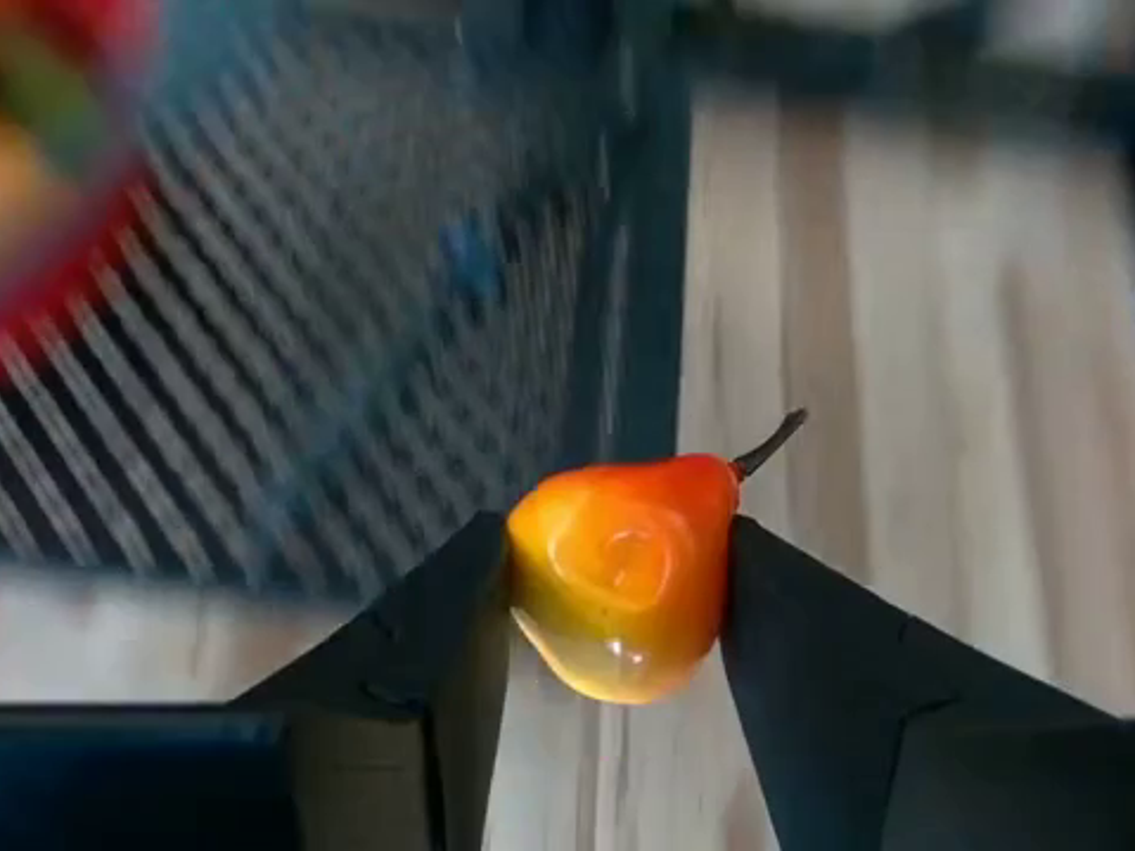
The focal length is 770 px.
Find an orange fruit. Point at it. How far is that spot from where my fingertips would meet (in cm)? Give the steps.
Where the fingertips would meet: at (614, 565), depth ≈ 11.0 cm
Orange fruit: at (621, 579), depth ≈ 8.9 cm
Ahead = object depth − fingertip depth = 8.9 − 11.0 = -2.1 cm
Right of the fingertips ≈ -0.1 cm
Down from the fingertips ≈ -0.2 cm
Distance = √(ahead² + right² + down²) = √((-2.1)² + (-0.1)² + (-0.2)²) = 2.1 cm
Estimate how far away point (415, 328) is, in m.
0.23
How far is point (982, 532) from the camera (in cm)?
38.7
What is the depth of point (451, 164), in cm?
25.1
